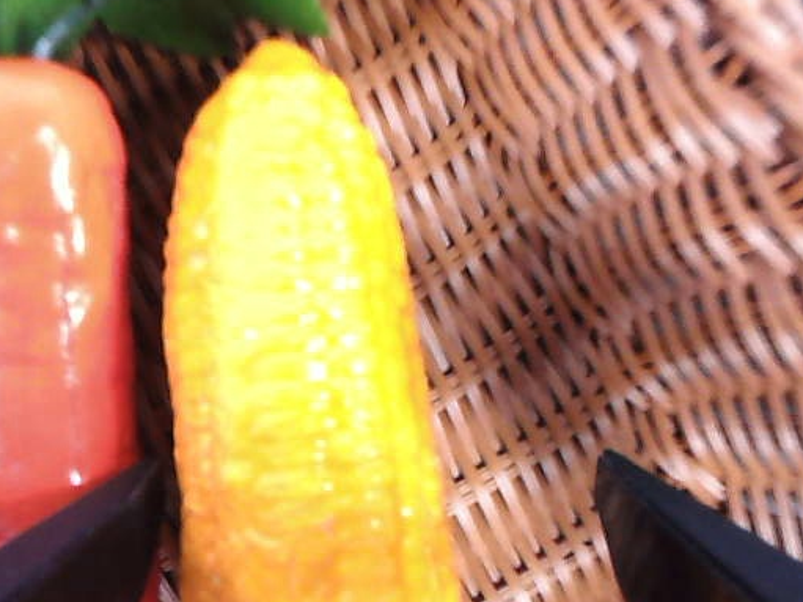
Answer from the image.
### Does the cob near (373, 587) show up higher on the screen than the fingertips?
No.

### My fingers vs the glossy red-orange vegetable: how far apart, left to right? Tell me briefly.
Around 6.2 cm left.

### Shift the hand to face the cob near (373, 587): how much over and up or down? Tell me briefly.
0.2 cm left and 0.8 cm down should do it.

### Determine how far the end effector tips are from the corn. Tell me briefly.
The gap is 2.4 cm.

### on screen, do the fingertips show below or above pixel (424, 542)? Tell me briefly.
The fingertips appear above pixel (424, 542) in the photo.

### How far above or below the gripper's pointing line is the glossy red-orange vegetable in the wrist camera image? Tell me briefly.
Approximately 3.5 cm up.

